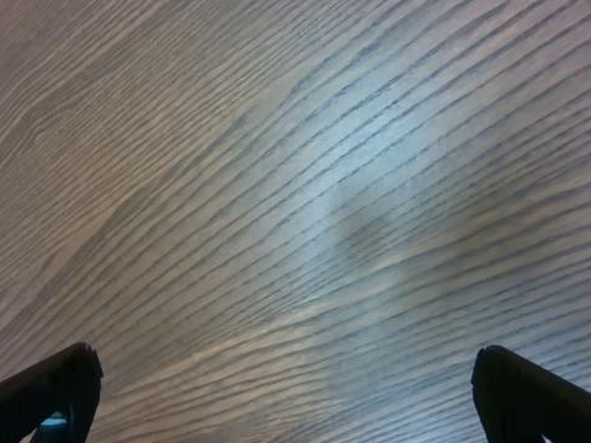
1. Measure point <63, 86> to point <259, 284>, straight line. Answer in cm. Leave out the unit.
20.5
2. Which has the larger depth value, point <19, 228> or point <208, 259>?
point <19, 228>
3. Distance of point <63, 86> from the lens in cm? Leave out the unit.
28.7
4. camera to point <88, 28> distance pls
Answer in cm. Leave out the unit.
27.5
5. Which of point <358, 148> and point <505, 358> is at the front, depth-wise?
point <505, 358>
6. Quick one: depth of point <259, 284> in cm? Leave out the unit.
26.1
